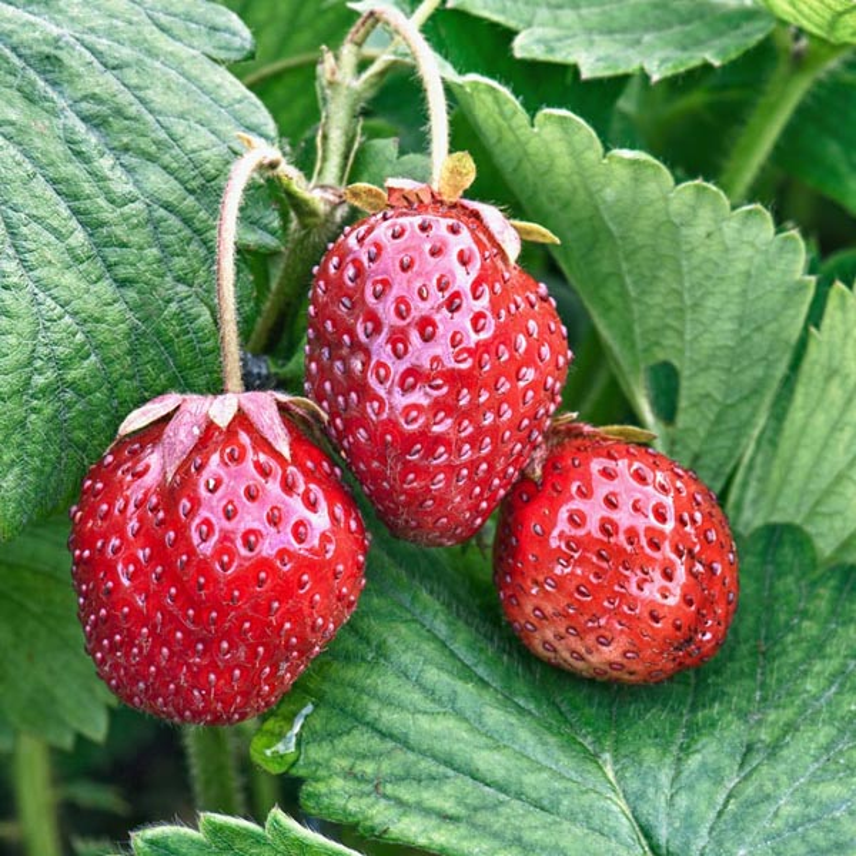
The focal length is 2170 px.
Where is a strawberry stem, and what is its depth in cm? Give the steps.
Position in the image: (228, 258)
Endpoints: (223, 387), (254, 141)
Size in pixels = √((254 - 223)² + (387 - 141)²) = 248 px
Actual size ≈ 2.4 cm
Distance = focal length × actual size / size in pixels = 2170 × 2.4 / 248 = 21.0 cm
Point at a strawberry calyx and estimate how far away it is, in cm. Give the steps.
Position in the image: (452, 197)
Endpoints: (350, 186), (558, 240)
Size in pixels = √((558 - 350)² + (240 - 186)²) = 215 px
Actual size ≈ 2.1 cm
Distance = focal length × actual size / size in pixels = 2170 × 2.1 / 215 = 21.2 cm
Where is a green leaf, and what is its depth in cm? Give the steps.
Position in the image: (659, 277)
Endpoints: (474, 77), (765, 414)
Size in pixels = √((765 - 474)² + (414 - 77)²) = 445 px
Actual size ≈ 4.9 cm
Distance = focal length × actual size / size in pixels = 2170 × 4.9 / 445 = 23.9 cm
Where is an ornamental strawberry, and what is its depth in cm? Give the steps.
Position in the image: (434, 358)
Endpoints: (417, 184), (448, 544)
Size in pixels = √((448 - 417)² + (544 - 184)²) = 361 px
Actual size ≈ 3.4 cm
Distance = focal length × actual size / size in pixels = 2170 × 3.4 / 361 = 20.4 cm
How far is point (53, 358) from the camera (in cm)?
20.9
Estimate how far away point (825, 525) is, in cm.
24.1
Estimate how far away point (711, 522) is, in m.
0.223
